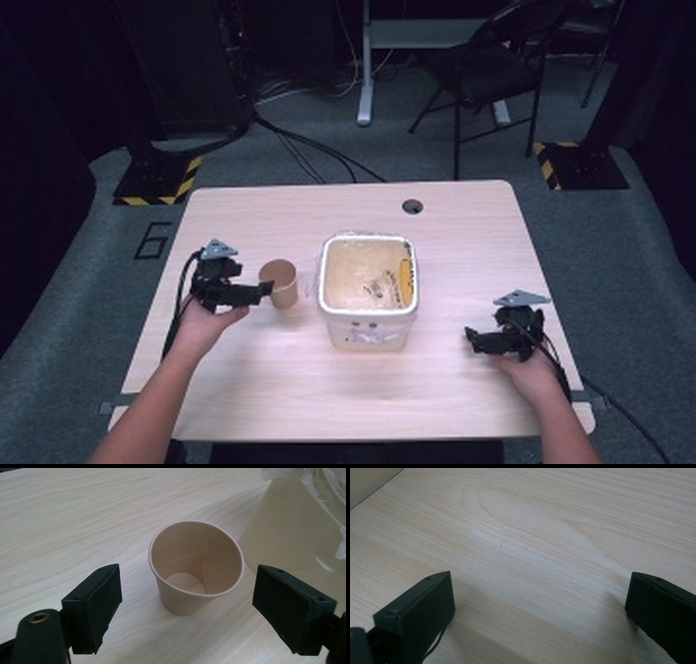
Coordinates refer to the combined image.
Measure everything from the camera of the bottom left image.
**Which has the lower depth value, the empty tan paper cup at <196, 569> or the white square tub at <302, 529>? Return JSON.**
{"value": "white square tub"}

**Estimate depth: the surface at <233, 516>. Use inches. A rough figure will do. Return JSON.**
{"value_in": 11}

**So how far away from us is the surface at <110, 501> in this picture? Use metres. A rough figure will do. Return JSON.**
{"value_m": 0.28}

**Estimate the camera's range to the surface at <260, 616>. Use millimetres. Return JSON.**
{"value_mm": 201}

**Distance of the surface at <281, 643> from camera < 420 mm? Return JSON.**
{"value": true}

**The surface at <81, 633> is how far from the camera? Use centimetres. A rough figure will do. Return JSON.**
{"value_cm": 7}

